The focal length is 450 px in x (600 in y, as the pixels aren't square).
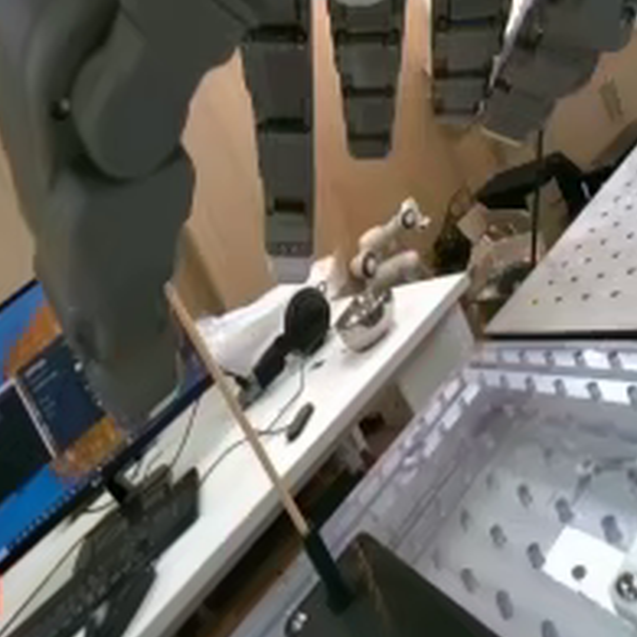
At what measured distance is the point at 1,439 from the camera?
2.838 ft

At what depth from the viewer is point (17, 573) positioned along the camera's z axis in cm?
112.2

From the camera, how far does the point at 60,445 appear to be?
2.894 ft

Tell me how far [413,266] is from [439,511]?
2609 mm

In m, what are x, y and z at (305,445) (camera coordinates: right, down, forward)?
(-0.019, 0.141, 0.665)

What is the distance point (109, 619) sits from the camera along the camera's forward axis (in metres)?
0.576

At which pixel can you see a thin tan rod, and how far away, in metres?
(240,409), 0.253 metres

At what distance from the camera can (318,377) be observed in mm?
858

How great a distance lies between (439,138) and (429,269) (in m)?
0.777

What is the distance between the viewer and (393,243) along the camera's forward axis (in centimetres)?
308.5

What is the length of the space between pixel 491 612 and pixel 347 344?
611 mm

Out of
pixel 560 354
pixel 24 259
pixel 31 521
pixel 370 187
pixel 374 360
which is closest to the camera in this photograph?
pixel 560 354

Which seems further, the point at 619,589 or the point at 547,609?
the point at 547,609

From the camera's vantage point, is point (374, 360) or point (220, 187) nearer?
point (374, 360)

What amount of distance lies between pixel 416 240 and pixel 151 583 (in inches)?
112.73

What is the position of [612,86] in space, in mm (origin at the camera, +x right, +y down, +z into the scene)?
(1499, -892, 2191)

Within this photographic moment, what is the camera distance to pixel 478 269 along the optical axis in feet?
7.391

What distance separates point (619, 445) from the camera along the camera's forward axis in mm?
230
